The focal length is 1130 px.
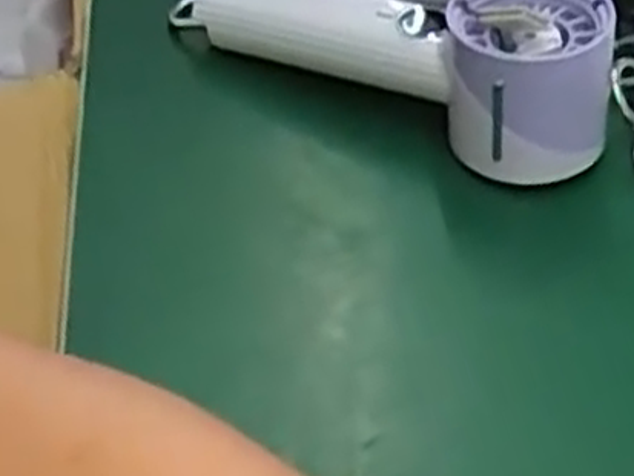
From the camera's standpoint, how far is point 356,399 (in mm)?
370

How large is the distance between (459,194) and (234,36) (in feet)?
0.394

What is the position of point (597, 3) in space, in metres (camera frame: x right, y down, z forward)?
(0.106, -0.088, 0.416)

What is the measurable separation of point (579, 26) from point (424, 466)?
17.8cm

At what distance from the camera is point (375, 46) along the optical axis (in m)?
0.446

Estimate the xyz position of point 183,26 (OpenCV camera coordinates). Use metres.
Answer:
(-0.057, -0.092, 0.495)

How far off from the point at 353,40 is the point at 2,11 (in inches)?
16.27

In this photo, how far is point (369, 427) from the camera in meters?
0.365

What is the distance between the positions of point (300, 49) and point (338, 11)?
0.022 m

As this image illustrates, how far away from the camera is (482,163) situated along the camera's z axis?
43.5 cm

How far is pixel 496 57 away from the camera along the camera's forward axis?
402 mm

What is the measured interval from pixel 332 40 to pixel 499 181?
0.292 ft

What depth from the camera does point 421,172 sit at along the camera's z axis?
44.6 cm

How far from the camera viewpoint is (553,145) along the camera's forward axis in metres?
0.424

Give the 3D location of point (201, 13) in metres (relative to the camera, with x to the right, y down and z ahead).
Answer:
(-0.048, -0.095, 0.481)

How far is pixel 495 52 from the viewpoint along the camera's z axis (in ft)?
1.330

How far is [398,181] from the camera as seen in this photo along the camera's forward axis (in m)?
0.443

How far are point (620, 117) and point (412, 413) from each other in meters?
0.160
